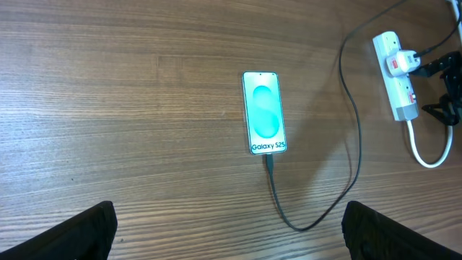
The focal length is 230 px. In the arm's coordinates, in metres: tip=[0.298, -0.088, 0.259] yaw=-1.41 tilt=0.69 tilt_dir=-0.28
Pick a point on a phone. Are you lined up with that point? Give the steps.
Phone: pixel (263, 114)
Going straight down, the gripper lands at: (170, 179)
Offset right in the picture ≈ 0.154 m
Offset up in the picture ≈ 0.112 m
Picture right, in the arm's axes = (cos(yaw), sin(yaw)) = (cos(-1.41), sin(-1.41)) = (0.160, -0.987)
Picture up, in the arm's axes = (-sin(yaw), cos(yaw)) = (0.987, 0.160)
Move = offset right × picture right + offset up × picture up = 0.154 × (0.160, -0.987) + 0.112 × (0.987, 0.160) = (0.135, -0.134) m
Goal = tip + move = (0.298, -0.088) + (0.135, -0.134) = (0.433, -0.222) m
Length of the move = √(0.135² + (-0.134)²) = 0.190 m
Lined up (within 0.02 m)? 0.190 ≥ 0.02, so no
